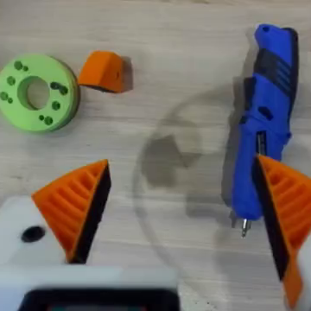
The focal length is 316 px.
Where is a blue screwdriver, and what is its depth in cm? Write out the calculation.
Position in the image: (264, 103)
Edges: (247, 231), (281, 28)
Apparent size = √((281 − 247)² + (231 − 28)²) = 206 px
Physical size ≈ 21.6 cm
Depth = focal length × physical size / apparent size = 316 × 21.6 / 206 = 33.1 cm
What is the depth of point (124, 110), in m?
0.366
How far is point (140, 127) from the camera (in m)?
0.367
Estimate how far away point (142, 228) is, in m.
0.380
